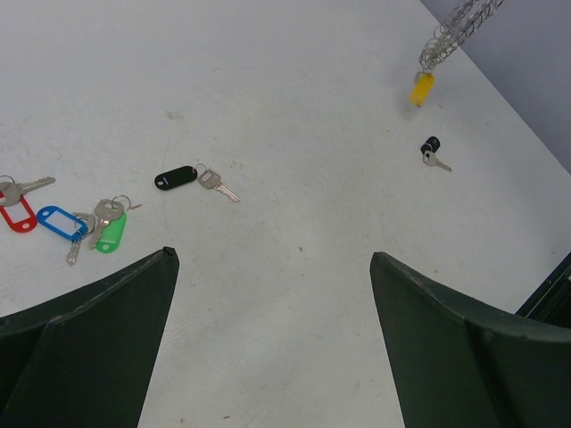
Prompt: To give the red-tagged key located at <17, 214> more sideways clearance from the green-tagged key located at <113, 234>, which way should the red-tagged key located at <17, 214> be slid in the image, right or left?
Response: left

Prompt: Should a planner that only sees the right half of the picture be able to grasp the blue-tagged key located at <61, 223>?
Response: no

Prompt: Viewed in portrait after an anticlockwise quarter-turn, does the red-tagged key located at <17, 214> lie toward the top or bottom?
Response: bottom

